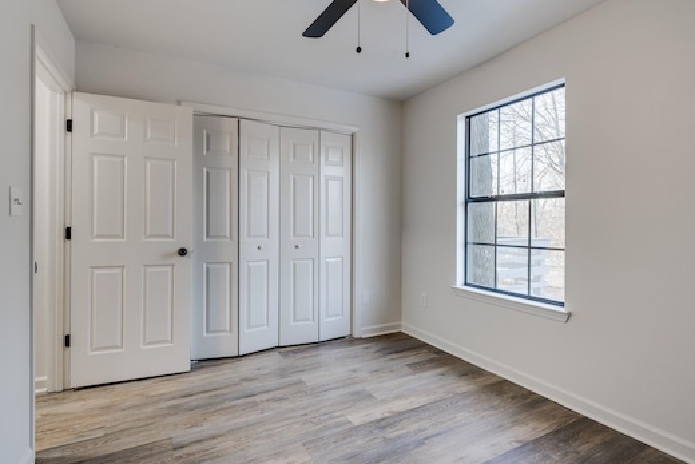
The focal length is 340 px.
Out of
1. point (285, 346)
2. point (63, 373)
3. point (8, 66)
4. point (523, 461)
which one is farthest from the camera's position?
point (285, 346)

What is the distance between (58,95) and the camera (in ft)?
7.34

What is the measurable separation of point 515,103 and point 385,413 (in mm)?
2442

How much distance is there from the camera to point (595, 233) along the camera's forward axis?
2162mm

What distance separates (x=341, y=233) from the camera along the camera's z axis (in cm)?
352

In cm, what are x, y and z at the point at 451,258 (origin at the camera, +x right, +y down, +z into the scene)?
(94, 24, 319)

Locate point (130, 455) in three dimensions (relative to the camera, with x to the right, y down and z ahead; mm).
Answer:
(-1112, 1135, 1759)

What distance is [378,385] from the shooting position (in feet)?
8.40

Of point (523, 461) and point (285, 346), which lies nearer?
point (523, 461)

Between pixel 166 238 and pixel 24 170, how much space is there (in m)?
1.12

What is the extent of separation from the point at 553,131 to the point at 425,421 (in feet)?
6.91

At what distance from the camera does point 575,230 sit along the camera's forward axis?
2.27 m

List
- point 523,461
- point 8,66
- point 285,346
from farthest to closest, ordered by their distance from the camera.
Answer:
point 285,346 > point 523,461 > point 8,66

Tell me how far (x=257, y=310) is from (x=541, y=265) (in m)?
2.34

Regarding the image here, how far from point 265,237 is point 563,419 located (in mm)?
2507

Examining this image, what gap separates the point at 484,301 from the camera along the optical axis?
2874mm

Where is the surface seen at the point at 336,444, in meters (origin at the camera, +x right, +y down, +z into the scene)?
(-0.07, 1.14, 1.89)

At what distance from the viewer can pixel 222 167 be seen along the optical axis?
114 inches

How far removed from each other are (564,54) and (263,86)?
2307mm

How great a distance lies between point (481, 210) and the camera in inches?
119

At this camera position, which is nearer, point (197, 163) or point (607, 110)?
point (607, 110)

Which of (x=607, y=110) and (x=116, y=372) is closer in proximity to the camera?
(x=607, y=110)

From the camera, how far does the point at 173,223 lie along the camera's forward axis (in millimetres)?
2601
